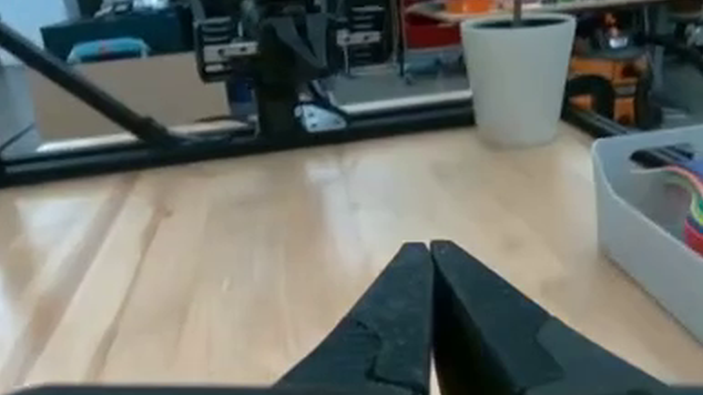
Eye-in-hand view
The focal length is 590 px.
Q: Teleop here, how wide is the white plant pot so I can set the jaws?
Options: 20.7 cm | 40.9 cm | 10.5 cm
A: 10.5 cm
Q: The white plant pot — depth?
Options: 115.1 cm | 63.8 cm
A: 63.8 cm
